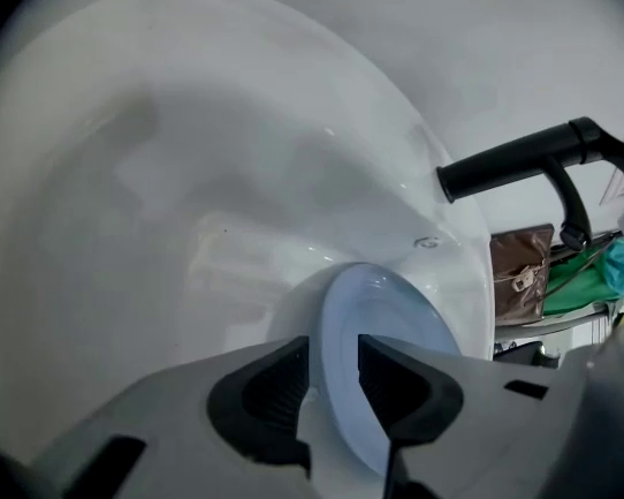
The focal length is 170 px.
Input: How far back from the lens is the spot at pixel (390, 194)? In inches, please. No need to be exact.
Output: I'd estimate 5 in.
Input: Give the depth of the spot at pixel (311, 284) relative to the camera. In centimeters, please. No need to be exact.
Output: Maybe 19 cm.
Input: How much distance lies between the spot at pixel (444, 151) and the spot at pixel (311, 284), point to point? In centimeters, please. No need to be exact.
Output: Around 24 cm, point to point.
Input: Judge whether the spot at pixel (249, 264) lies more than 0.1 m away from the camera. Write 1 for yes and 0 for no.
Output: 1
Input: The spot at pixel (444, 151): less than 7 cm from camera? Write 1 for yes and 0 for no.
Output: 0
